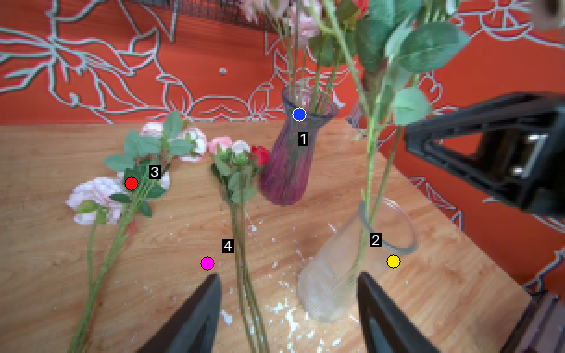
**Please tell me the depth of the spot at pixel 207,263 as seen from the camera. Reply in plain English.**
The camera is 12.8 inches from the spot at pixel 207,263.

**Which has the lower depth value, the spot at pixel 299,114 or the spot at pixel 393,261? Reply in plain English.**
It looks like the spot at pixel 393,261 is nearer.

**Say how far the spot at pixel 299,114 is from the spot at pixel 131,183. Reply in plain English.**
Straight line: 11.8 inches.

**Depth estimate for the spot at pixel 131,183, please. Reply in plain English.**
13.1 inches or so.

